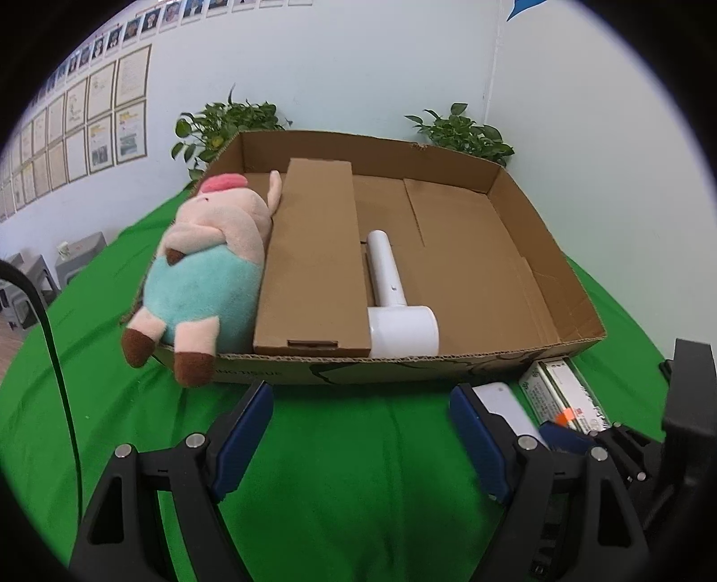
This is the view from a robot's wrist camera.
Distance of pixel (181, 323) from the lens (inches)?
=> About 5.6in.
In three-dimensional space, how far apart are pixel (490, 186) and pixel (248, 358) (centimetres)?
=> Just about 49.3cm.
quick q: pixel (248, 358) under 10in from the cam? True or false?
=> true
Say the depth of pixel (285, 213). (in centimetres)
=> Depth: 24.0cm.
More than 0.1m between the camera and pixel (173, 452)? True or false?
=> false
